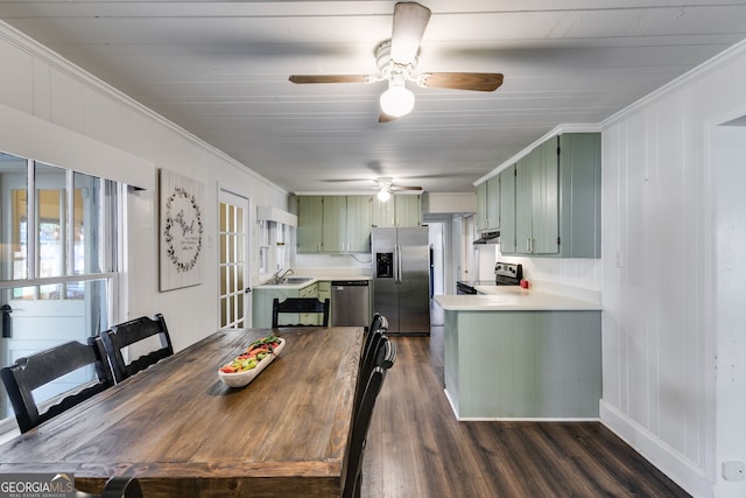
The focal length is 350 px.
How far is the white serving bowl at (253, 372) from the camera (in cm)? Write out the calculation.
Endpoints: (219, 379), (285, 344)
Physical size: about 30.0 cm
Size in pixels = sqrt((285 - 219)^2 + (379 - 344)^2) = 75 px
Distance = focal length * physical size / size in pixels = 350 * 30.0 / 75 = 140.0 cm
